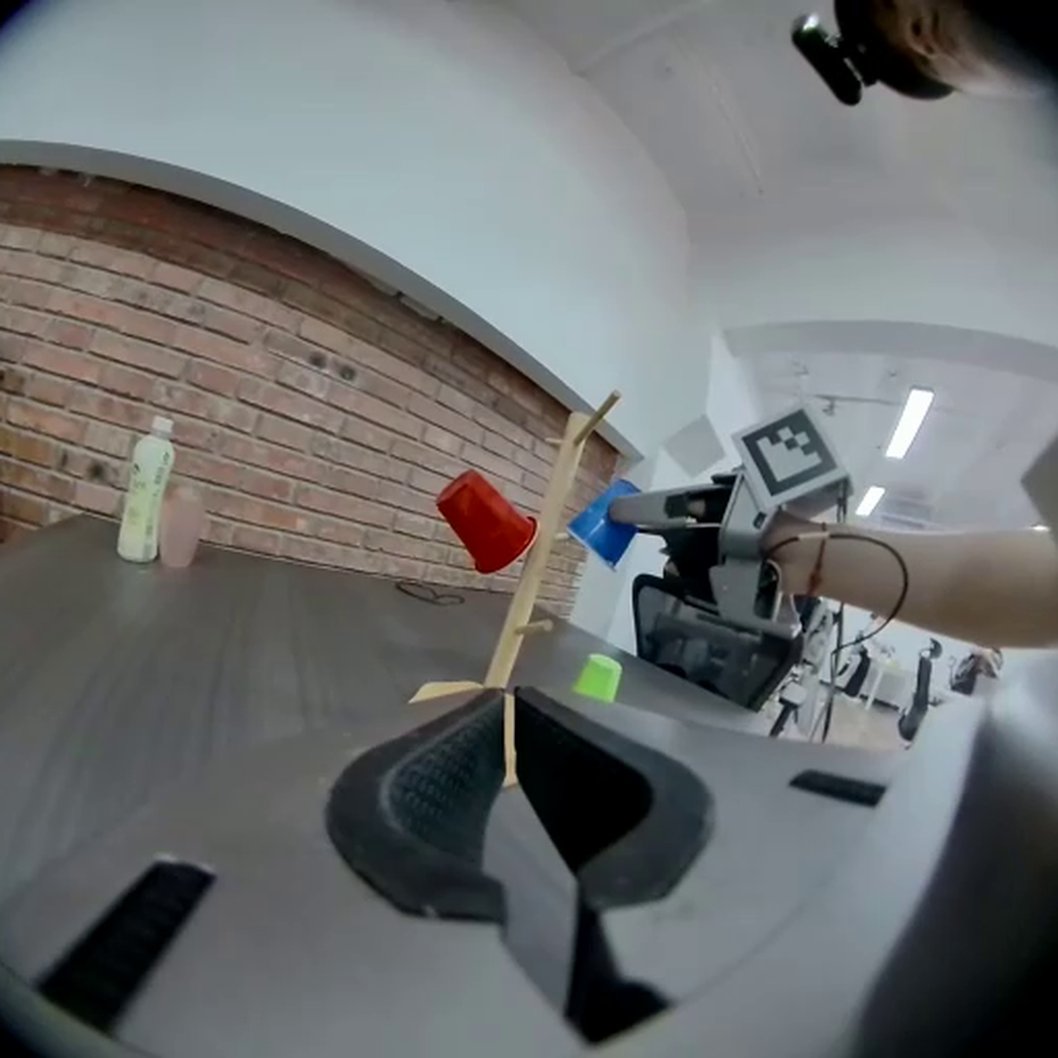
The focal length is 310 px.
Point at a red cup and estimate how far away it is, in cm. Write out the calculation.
Position in the image: (492, 530)
Endpoints: (447, 486), (517, 556)
Apparent size = sqrt((517 - 447)**2 + (556 - 486)**2) = 99 px
Actual size ~ 8.4 cm
Distance = focal length * actual size / apparent size = 310 * 8.4 / 99 = 26.3 cm
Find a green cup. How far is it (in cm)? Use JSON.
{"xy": [598, 680], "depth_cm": 37.7}
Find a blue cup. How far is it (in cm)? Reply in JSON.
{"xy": [594, 530], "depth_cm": 28.6}
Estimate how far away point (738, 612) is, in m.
0.195
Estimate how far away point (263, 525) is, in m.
0.579
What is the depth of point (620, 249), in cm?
90.9
